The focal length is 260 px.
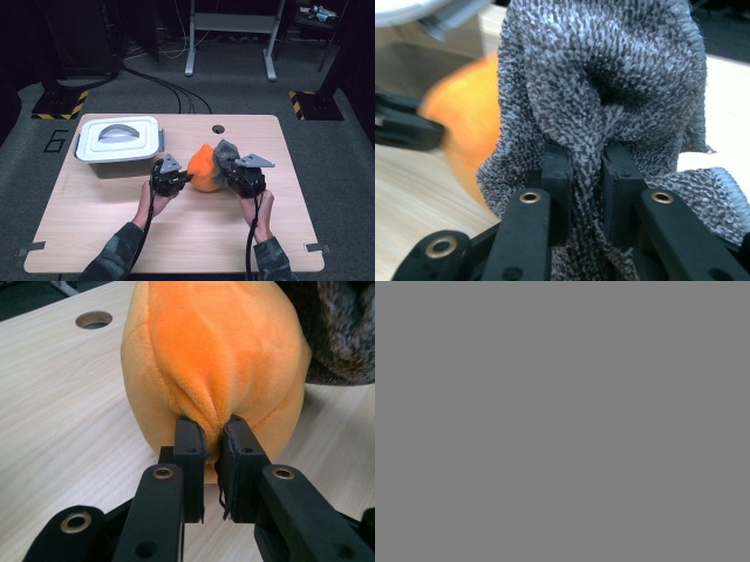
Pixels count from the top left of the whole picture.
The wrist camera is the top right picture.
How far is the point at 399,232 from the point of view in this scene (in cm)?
22.2

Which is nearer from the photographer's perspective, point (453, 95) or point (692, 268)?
point (692, 268)

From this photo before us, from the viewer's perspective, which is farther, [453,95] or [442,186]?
[442,186]

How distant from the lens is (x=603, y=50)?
79 mm

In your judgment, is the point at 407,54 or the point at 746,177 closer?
the point at 746,177

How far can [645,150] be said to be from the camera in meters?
0.10

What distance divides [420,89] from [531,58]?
0.29m

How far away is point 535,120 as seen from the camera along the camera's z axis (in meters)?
0.09

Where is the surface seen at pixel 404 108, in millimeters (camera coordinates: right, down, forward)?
(-100, -21, 160)

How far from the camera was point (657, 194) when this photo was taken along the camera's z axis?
0.07m

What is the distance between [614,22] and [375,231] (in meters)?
0.26

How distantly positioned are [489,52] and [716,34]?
181.4 centimetres

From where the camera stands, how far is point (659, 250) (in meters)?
0.06

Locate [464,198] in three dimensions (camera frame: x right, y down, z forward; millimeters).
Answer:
(-94, 56, 244)

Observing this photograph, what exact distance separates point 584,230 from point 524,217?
0.03m

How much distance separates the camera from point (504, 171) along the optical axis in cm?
9.5

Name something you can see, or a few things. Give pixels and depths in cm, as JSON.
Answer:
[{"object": "orange toy", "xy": [463, 128], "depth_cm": 14.8}, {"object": "grey cloth", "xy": [603, 75], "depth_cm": 8.4}]

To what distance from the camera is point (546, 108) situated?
0.08 metres
